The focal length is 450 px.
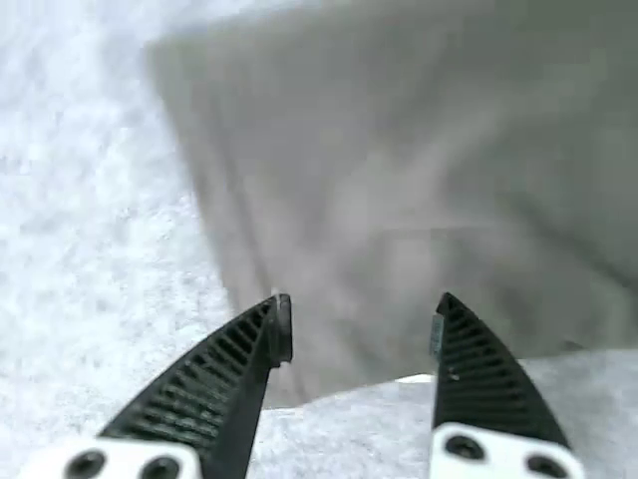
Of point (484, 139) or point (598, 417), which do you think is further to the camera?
point (598, 417)

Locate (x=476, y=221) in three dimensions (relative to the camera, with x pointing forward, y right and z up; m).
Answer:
(0.187, 0.069, 0.006)

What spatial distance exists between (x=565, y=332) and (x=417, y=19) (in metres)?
0.150

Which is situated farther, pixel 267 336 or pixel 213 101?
pixel 213 101

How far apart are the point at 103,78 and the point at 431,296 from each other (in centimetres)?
15.9

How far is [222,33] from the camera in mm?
165

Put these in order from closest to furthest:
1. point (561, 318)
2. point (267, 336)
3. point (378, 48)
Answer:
point (267, 336)
point (378, 48)
point (561, 318)

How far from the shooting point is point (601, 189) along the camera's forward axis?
0.591ft

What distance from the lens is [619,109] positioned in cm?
17.0

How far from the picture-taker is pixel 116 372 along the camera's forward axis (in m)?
0.217

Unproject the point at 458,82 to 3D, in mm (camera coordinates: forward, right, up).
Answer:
(169, 56, 57)

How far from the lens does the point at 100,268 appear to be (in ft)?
0.650

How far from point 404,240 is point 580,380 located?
0.371 ft

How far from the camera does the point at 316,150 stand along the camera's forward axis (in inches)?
7.00

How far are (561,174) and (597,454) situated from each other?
155 millimetres

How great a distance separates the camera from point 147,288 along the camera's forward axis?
0.661 ft

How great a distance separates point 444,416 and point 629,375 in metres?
0.185

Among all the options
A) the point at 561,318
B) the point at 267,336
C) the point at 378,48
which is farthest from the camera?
the point at 561,318

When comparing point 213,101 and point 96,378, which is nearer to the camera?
point 213,101

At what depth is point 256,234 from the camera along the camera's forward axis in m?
0.191

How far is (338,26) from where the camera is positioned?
163 mm

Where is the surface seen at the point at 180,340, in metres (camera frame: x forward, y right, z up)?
(0.211, -0.059, -0.049)

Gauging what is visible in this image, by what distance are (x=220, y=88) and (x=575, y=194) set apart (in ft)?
0.475
